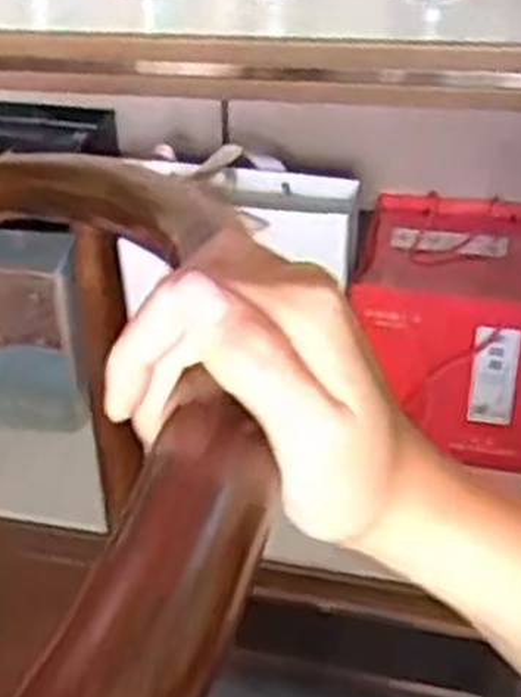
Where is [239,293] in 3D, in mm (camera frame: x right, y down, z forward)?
(-6, -15, 297)

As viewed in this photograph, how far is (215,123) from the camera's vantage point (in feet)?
4.00

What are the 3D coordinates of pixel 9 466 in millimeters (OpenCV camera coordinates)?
(-317, 149, 1320)

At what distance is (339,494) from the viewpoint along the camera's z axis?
0.30m

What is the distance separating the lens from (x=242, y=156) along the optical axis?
115.5 centimetres

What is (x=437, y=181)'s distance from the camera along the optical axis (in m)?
1.25

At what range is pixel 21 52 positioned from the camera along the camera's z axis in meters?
0.87

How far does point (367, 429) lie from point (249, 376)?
1.43 inches

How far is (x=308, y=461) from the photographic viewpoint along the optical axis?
299 mm

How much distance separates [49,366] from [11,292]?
105mm

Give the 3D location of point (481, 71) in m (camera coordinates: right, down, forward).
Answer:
(0.166, -0.208, 0.800)

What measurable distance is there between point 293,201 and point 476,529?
855 millimetres

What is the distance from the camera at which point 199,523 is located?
0.34 m

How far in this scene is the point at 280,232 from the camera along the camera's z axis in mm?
1096

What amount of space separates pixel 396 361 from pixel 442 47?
44.0 cm

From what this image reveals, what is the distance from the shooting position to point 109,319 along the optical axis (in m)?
0.56

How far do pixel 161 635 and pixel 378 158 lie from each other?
0.96 meters

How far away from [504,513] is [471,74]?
21.11 inches
